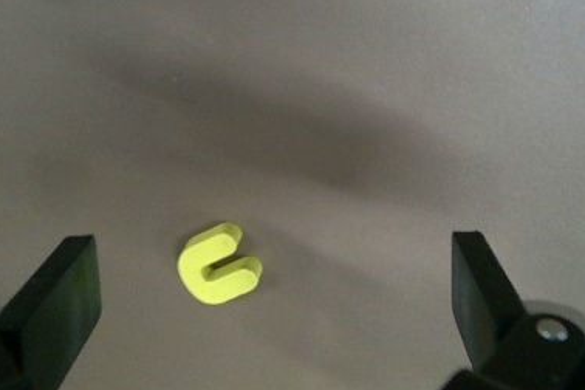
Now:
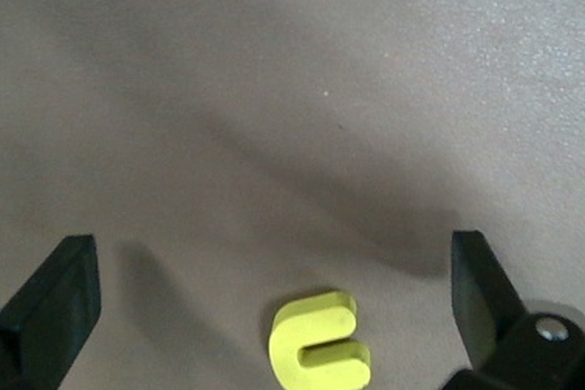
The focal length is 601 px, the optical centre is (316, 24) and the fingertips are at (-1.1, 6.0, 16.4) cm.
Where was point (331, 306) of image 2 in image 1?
[218, 233]
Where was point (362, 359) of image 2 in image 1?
[250, 268]
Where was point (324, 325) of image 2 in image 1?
[215, 248]
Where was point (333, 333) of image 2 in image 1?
[223, 253]
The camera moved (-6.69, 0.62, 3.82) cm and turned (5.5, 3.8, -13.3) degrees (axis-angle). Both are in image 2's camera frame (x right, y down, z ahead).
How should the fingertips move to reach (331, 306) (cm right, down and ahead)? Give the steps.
Match in image 1: (218, 233)
Lens distortion: small
Without the rotation = (218, 233) rotated by (-5.5, -3.8, 13.3) degrees = (117, 269)
Shift in x = 117 − 331 = -214 px
Pixels from centre = 117 − 316 = -199 px
Depth = (focal length × move right − pixels from centre × move ahead) / shift = (601 × (-6.69) − (-199) × 3.82) / (-214) = (-4020.69 − (-760.18)) / (-214) = -3260.51 / (-214) = 15.2 cm
Right of the camera = (x − centre x) × depth / focal length = (331 − 316) × 15.2 / 601 = 0.4 cm
Down from the camera = (y − centre y) × depth / focal length = (306 − 24) × 15.2 / 601 = 7.1 cm
Offset = (right, down, depth) − fingertips = (0.4, 7.1, 15.2) − (-1.1, 6.0, 16.4) = (1.5, 1.1, -1.2) cm
Is that point where the fingertips would close? maybe
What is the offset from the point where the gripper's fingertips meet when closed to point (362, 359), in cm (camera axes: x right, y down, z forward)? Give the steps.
Match in image 1: (250, 268)
Lens distortion: small
Without the rotation = (250, 268) rotated by (-5.5, -3.8, 13.3) degrees = (141, 313)
Shift in x = 141 − 362 = -221 px
Pixels from centre = 141 − 316 = -175 px
Depth = (focal length × move right − pixels from centre × move ahead) / shift = (601 × (-6.69) − (-175) × 3.82) / (-221) = (-4020.69 − (-668.5)) / (-221) = -3352.19 / (-221) = 15.2 cm
Right of the camera = (x − centre x) × depth / focal length = (362 − 316) × 15.2 / 601 = 1.2 cm
Down from the camera = (y − centre y) × depth / focal length = (359 − 24) × 15.2 / 601 = 8.5 cm
Offset = (right, down, depth) − fingertips = (1.2, 8.5, 15.2) − (-1.1, 6.0, 16.4) = (2.3, 2.5, -1.2) cm
Is that point where the fingertips would close? no
